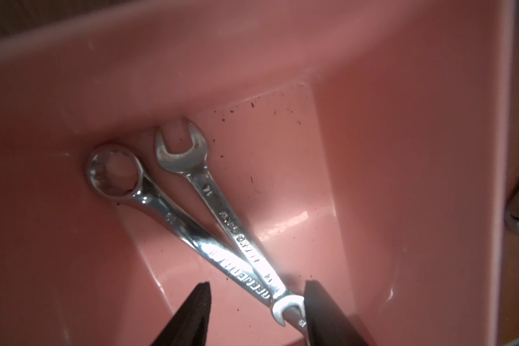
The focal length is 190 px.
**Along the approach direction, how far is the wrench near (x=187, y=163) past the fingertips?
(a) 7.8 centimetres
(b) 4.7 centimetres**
(b) 4.7 centimetres

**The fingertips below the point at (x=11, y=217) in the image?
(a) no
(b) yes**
(b) yes

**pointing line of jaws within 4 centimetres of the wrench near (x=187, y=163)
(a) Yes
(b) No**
(b) No

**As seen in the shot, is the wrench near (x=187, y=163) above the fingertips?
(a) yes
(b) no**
(a) yes

